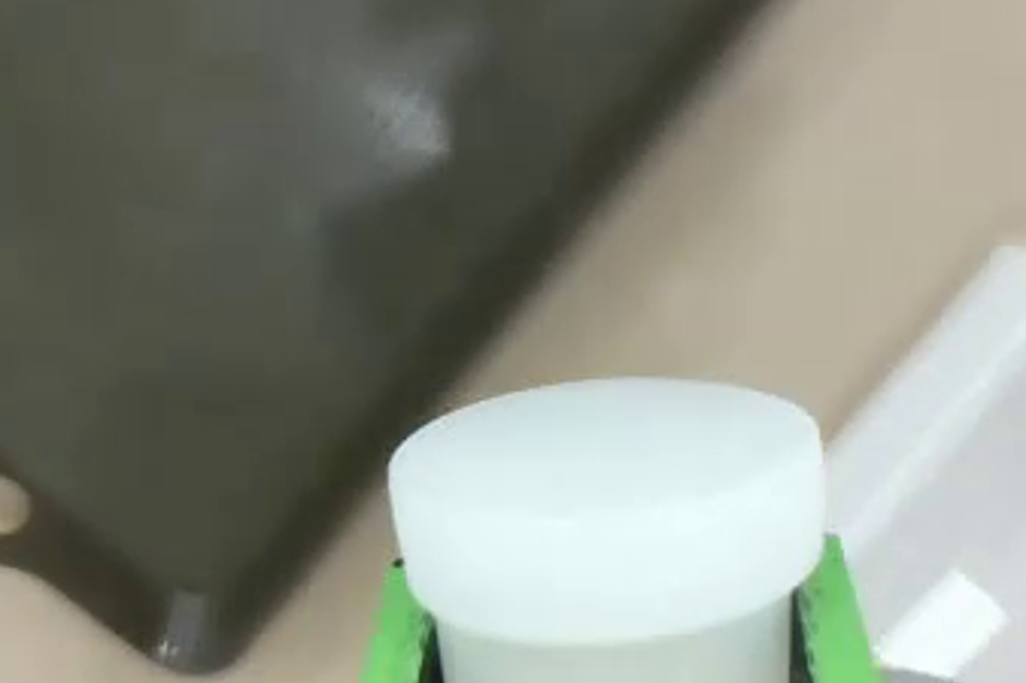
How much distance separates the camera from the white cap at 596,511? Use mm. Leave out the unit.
109

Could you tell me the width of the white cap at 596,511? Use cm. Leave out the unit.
4.8

